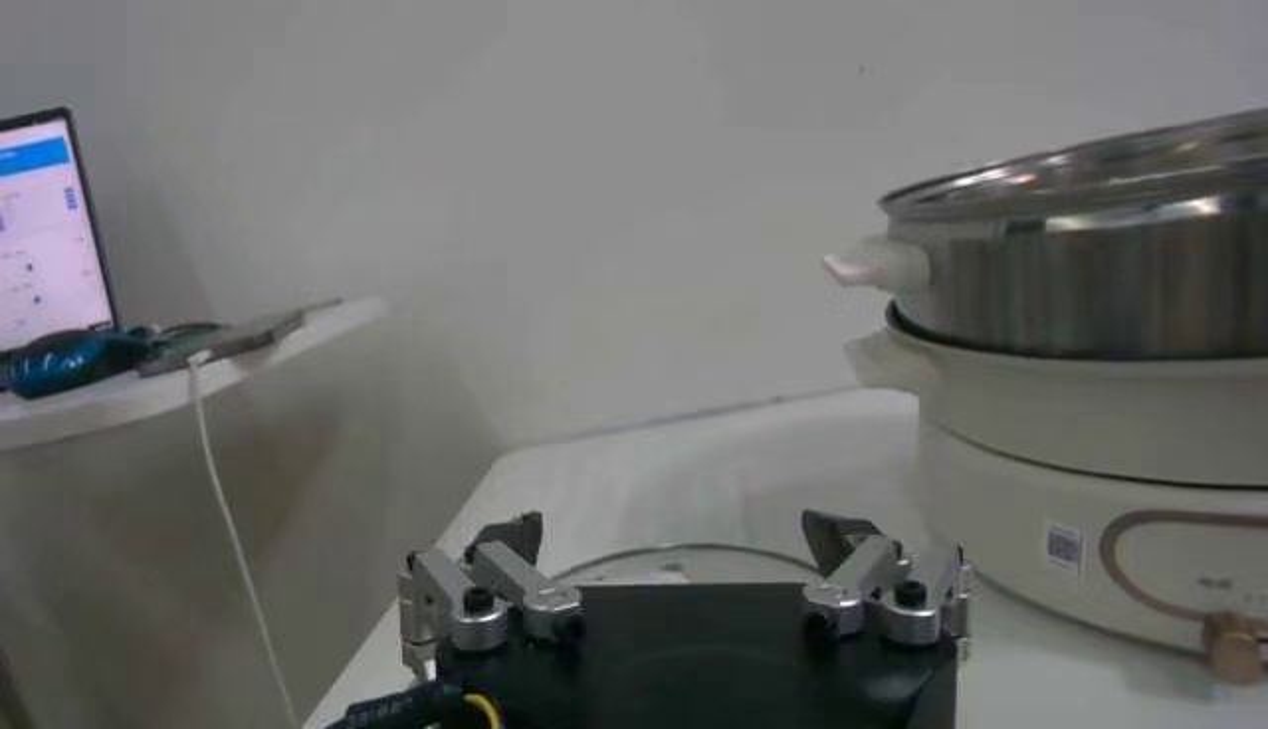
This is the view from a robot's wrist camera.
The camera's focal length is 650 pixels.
Prompt: Give the true size of the handle at (886, 264) along its longest axis. [millimeters]
Response: 59 millimetres

